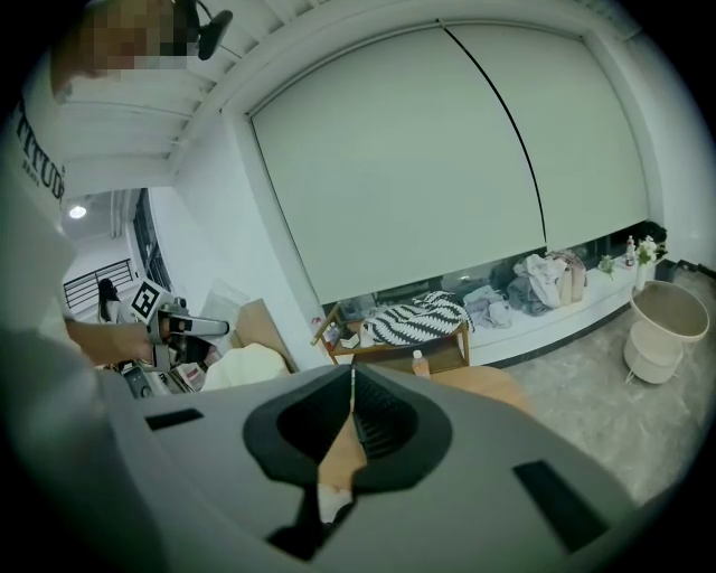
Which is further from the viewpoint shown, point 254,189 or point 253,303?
point 253,303

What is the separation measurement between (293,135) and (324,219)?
2.327 feet

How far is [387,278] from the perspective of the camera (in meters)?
1.162

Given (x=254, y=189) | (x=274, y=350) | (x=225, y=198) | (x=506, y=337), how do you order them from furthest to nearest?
(x=274, y=350) → (x=225, y=198) → (x=254, y=189) → (x=506, y=337)

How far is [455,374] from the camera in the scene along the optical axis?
66.1cm

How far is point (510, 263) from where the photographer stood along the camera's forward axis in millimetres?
1044

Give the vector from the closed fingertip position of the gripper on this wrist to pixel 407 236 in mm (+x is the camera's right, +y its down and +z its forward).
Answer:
(347, -360, 921)

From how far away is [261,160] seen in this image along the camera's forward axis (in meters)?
1.100

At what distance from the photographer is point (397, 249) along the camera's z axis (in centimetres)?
107.4

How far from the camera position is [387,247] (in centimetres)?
109.0

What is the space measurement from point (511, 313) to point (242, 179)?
2.087 m

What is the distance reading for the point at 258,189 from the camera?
3.492 feet

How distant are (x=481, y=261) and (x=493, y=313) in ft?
1.125

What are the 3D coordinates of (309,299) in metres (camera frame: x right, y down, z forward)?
(-0.359, 0.115, 1.325)

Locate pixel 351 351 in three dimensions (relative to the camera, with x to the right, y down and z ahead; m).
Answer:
(-0.012, 0.338, 0.822)

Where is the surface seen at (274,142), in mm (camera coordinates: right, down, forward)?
(-625, -1119, 1027)

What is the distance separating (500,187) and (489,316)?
802 millimetres

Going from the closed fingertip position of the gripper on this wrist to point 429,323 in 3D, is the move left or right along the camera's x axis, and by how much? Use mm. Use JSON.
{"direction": "right", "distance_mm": 311}

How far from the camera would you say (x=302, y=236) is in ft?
4.060

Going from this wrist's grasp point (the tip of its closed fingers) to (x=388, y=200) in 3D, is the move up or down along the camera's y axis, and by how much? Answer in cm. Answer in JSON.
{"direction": "up", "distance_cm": 57.9}

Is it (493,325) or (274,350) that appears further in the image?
(274,350)

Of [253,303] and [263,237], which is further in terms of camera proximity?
[253,303]

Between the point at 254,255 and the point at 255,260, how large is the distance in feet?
0.118

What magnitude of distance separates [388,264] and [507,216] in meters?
0.837

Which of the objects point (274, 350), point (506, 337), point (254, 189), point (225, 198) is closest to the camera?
point (506, 337)

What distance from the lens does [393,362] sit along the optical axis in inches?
37.09

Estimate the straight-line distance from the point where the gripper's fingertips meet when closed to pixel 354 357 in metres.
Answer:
1.091
